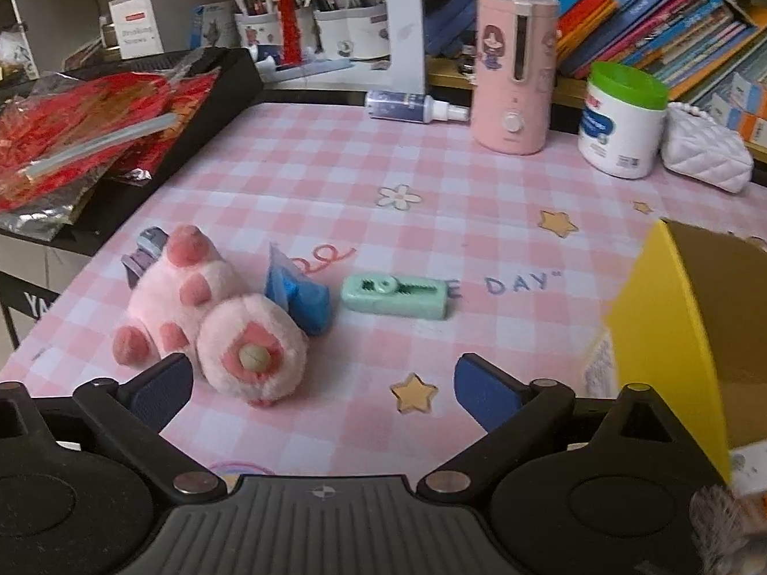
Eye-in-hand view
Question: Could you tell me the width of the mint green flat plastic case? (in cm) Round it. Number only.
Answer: 3

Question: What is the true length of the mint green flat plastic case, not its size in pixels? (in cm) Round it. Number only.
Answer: 7

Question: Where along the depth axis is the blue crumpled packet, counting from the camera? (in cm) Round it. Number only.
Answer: 26

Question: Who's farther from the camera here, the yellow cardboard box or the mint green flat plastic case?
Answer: mint green flat plastic case

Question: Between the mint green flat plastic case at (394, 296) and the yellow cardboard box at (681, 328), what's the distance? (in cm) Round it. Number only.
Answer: 18

